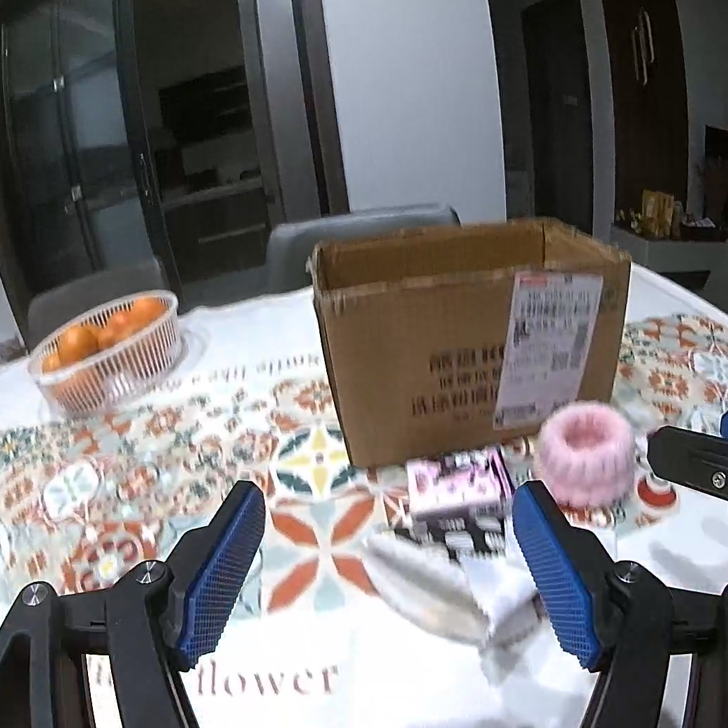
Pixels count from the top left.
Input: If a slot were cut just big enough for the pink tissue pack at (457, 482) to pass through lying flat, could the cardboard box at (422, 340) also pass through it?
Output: no
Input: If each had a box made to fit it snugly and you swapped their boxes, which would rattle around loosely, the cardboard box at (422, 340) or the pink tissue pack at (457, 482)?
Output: the pink tissue pack
